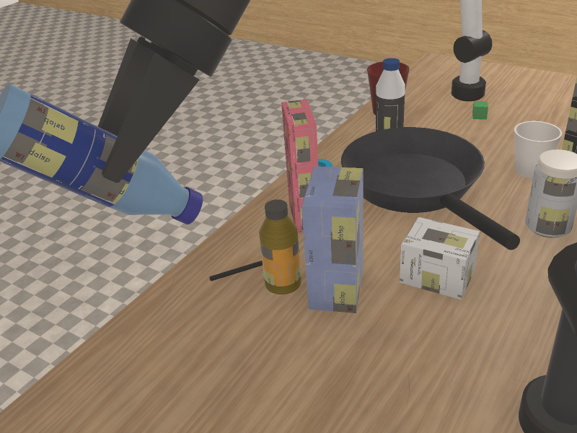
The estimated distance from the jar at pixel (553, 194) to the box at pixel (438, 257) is 0.212 meters.
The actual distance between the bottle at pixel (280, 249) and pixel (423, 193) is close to 0.336 meters.
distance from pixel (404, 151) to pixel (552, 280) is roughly 0.609 meters
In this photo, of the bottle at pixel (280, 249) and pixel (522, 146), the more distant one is pixel (522, 146).
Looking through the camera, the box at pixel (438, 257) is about 0.834 meters away.
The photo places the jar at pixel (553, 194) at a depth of 0.905 meters.
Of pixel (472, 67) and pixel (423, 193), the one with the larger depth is pixel (472, 67).
